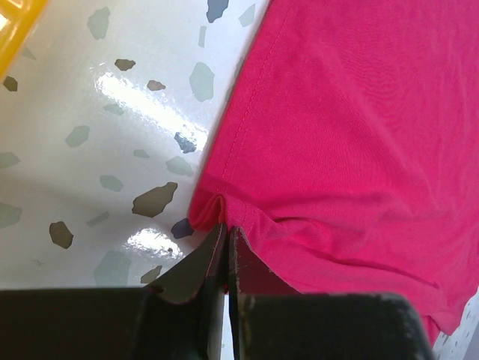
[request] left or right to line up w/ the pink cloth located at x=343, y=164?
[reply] Right
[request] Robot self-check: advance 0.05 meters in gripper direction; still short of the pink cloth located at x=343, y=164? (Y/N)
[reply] Y
